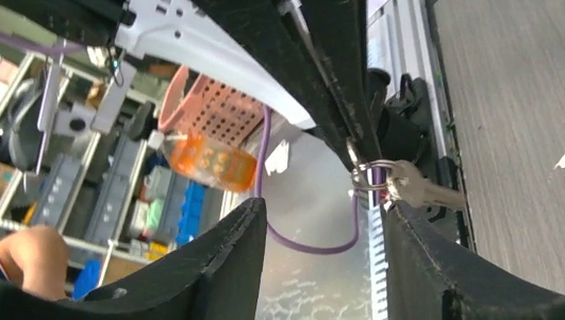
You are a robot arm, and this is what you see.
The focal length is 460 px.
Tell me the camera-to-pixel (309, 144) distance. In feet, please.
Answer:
~2.5 feet
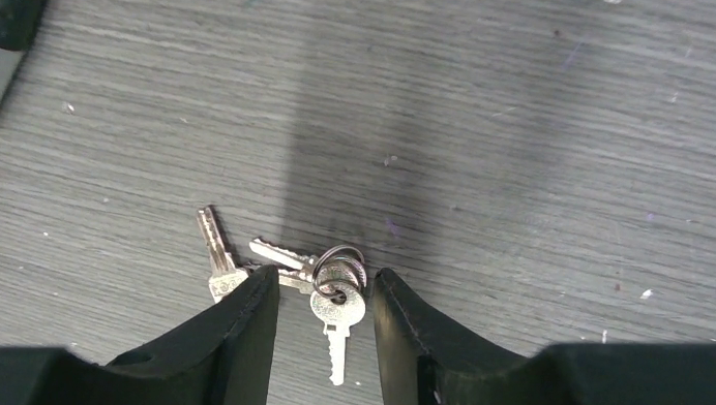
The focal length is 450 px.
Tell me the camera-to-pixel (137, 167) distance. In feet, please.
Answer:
~0.5 feet
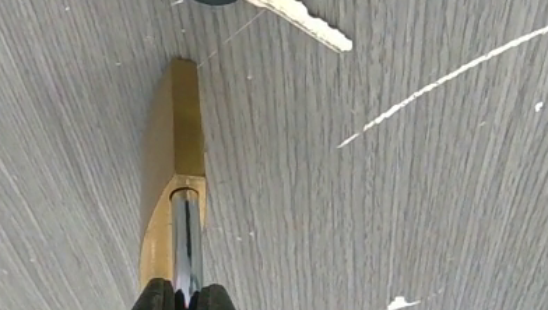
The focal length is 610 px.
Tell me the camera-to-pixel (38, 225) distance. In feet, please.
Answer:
~0.9 feet
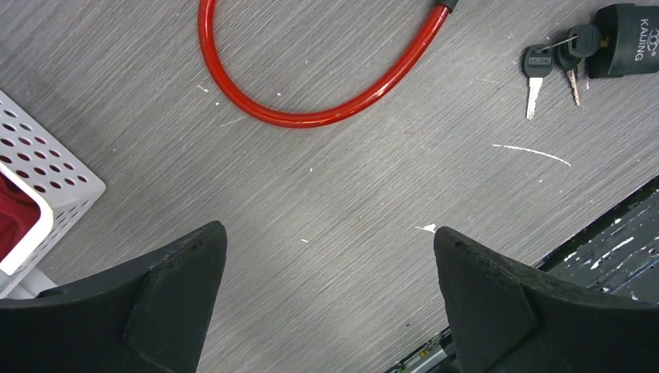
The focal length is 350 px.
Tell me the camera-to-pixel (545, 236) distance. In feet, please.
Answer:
~1.1 feet
